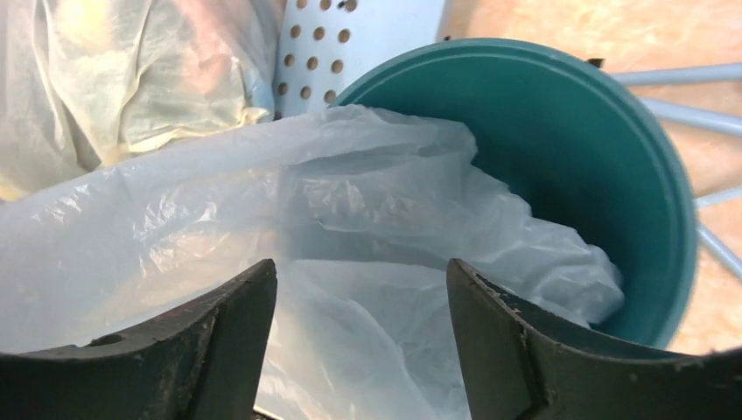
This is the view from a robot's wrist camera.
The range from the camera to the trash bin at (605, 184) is 27.3 centimetres.
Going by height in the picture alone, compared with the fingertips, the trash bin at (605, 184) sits higher.
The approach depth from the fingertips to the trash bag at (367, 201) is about 7.7 centimetres.
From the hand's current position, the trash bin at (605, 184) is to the right.
